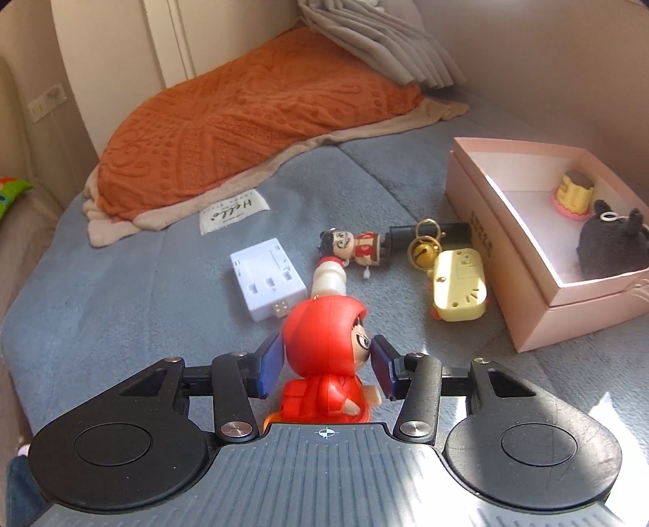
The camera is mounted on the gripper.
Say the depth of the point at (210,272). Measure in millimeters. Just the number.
284

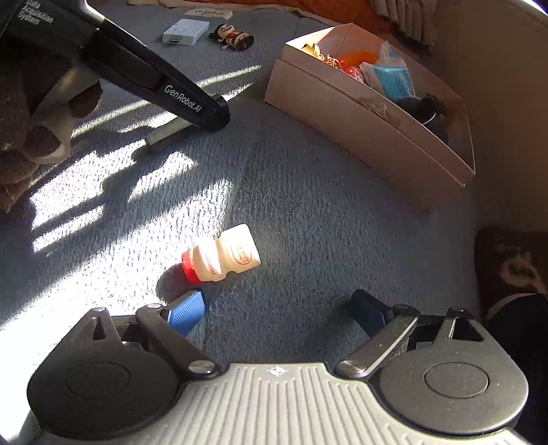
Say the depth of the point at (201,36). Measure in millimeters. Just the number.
289

